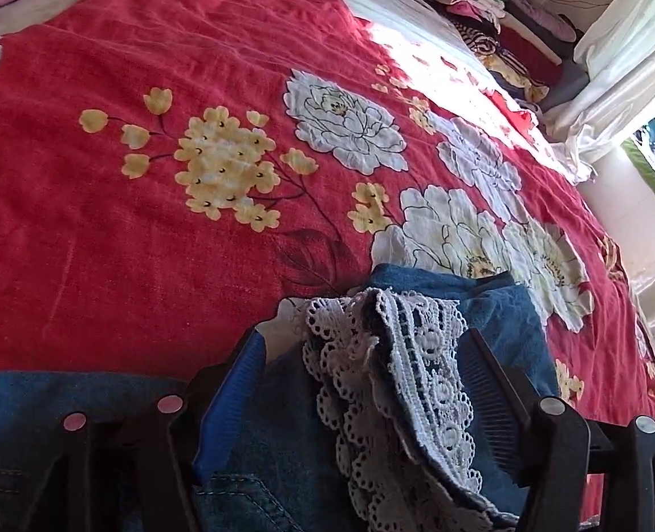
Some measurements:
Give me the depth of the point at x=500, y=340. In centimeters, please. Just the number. 17.5
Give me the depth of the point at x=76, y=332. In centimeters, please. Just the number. 10.9
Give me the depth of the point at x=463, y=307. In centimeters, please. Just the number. 17.5
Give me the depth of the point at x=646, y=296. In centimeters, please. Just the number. 106.1
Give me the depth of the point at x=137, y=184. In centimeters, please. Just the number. 15.3
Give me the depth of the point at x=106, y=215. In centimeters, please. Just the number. 14.0
